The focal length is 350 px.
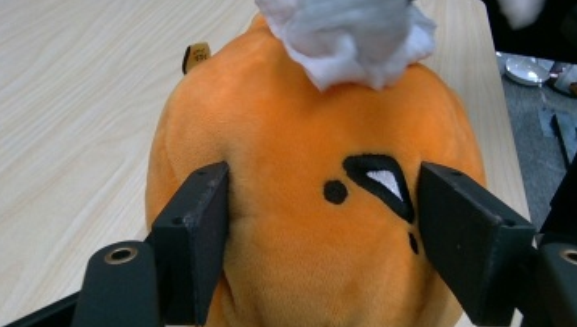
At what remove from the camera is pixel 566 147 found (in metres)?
1.164

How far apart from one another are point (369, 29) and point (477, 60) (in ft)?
0.862

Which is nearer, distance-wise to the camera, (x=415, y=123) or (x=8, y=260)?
(x=415, y=123)

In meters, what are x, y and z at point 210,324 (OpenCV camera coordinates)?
(-0.020, 0.041, 0.089)

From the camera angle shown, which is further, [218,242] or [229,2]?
[229,2]

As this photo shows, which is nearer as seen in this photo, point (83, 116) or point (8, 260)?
point (8, 260)

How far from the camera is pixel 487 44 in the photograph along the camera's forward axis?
316 mm

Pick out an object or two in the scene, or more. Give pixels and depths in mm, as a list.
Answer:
- crumpled white wet wipe [350, 23]: 84 mm

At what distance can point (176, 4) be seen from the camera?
13.80 inches

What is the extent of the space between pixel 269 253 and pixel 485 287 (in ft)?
0.151

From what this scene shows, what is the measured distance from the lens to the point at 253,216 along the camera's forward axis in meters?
0.086

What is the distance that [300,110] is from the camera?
0.089 metres

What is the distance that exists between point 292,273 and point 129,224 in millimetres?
127

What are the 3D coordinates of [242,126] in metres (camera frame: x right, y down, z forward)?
(-0.012, -0.009, 0.089)

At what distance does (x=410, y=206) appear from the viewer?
8.9cm

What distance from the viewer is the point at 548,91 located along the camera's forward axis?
141.0 centimetres

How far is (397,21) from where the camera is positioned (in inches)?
3.26

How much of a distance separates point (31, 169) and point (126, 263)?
7.16 inches
